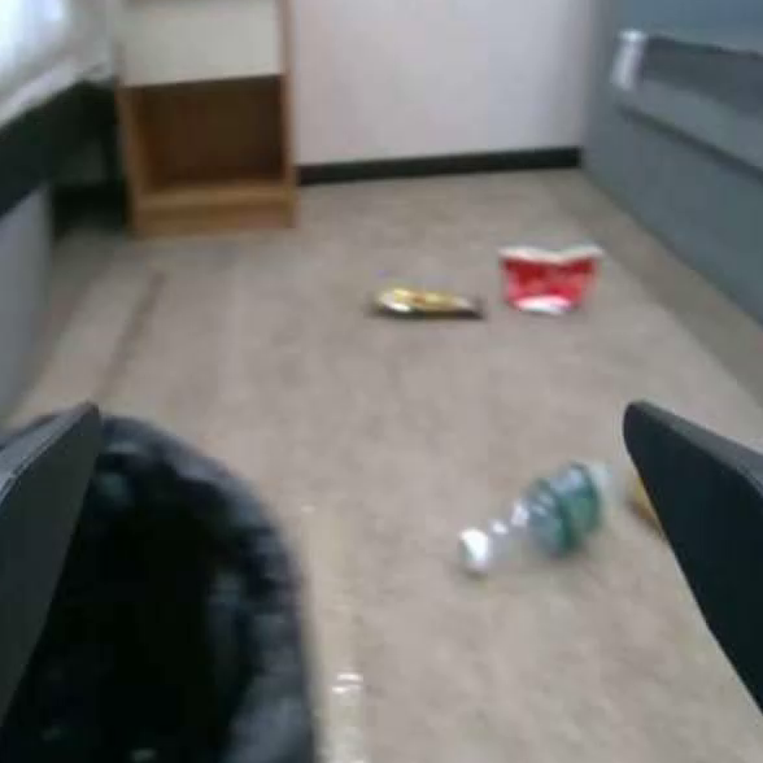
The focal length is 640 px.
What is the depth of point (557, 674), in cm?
57.1
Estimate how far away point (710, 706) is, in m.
0.537
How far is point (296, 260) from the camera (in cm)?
141.7
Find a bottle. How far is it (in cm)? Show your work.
Pixel: (558, 513)
Edges: (464, 561), (608, 489)
Size in pixels = sqrt((608 - 464)^2 + (561 - 489)^2) = 161 px
Real size: about 16.3 cm
Distance = focal length * real size / size in pixels = 640 * 16.3 / 161 = 64.8 cm
